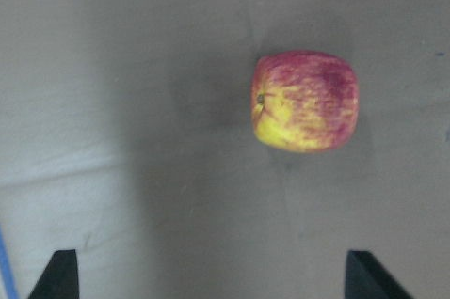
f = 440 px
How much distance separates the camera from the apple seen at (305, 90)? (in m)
0.284 meters or so.

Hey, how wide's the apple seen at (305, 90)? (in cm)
Close to 7.0 centimeters.

